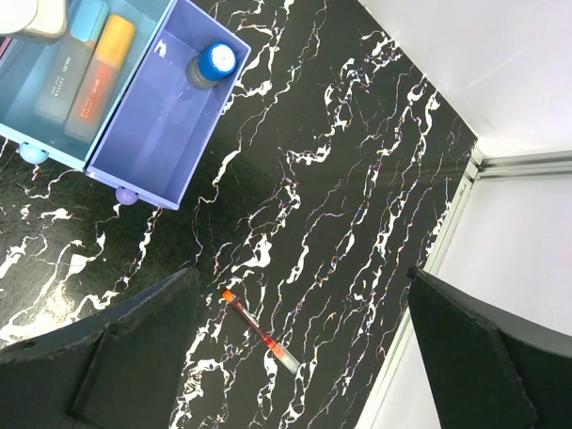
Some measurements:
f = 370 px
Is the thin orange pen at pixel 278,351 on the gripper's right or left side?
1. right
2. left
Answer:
2
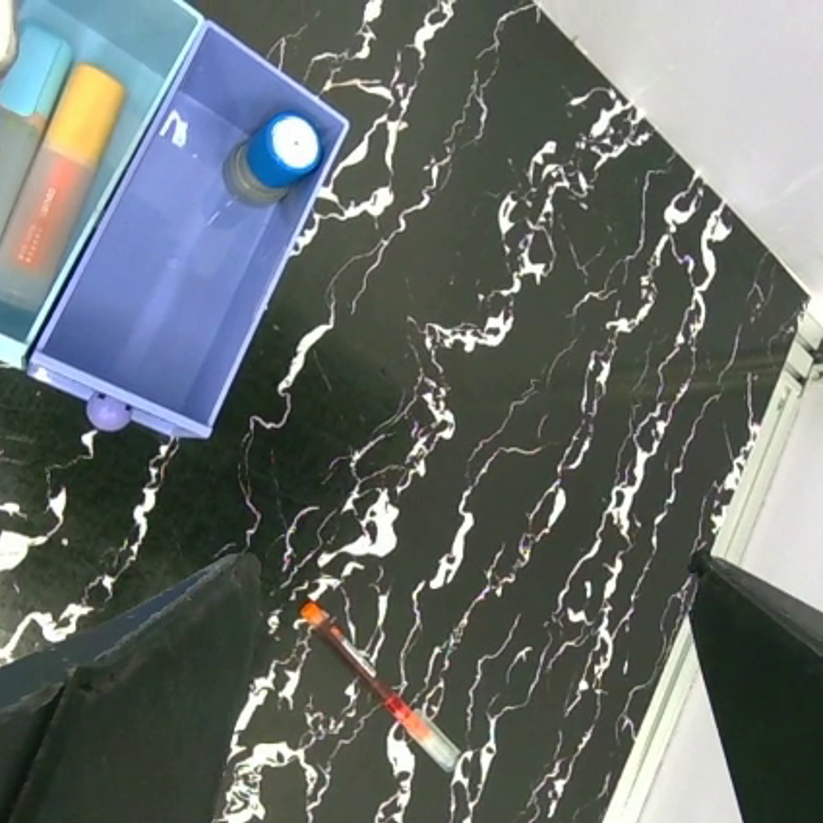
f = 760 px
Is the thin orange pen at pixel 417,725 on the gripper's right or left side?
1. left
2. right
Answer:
1
